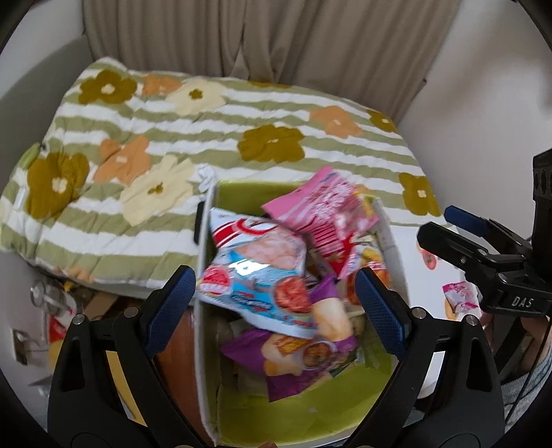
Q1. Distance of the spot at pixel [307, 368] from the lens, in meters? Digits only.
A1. 0.147

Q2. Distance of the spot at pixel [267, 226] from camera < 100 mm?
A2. no

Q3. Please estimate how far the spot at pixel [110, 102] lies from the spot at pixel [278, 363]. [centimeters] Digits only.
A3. 101.6

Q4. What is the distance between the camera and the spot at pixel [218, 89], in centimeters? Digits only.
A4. 85.9

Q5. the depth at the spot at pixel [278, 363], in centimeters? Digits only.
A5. 14.9

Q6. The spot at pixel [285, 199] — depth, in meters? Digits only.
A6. 0.236

